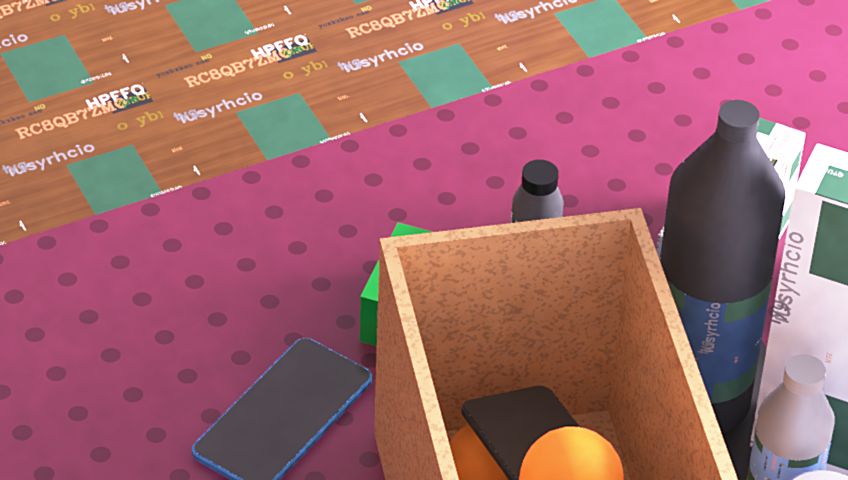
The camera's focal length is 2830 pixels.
Question: What depth does the camera see the point at (757,122) at (centimeters)? No need to be exact. Spell it out.
Answer: two hundred seven centimetres

Question: Could you tell me how far apart the bottle at (793,424) and the phone at (282,413) really are (centimeters)? No need to be exact. Spell it out.
Answer: forty-two centimetres

Question: For this image, determine the depth of the bottle at (793,424). Give it in centimeters. No need to be exact. Spell it out.
Answer: two hundred ten centimetres

Question: Give the depth of the point at (436,271) relative to the camera. Give it in centimeters. No need to be exact. Spell it out.
Answer: two hundred twelve centimetres

Question: How far from the camera would you say the phone at (282,413) is (centimeters)? No need to be exact. Spell it out.
Answer: two hundred twenty-six centimetres

Question: Of the two, the point at (316,83) and the point at (846,466), which one is farther back?
Answer: the point at (316,83)

Question: So how far away from us is the point at (701,250) in this picture (centimeters)? No need to be exact. Spell it out.
Answer: two hundred twelve centimetres

Question: distance camera the point at (775,160)
Give it in centimeters. No need to be exact. Spell it out.
Answer: two hundred thirty-four centimetres

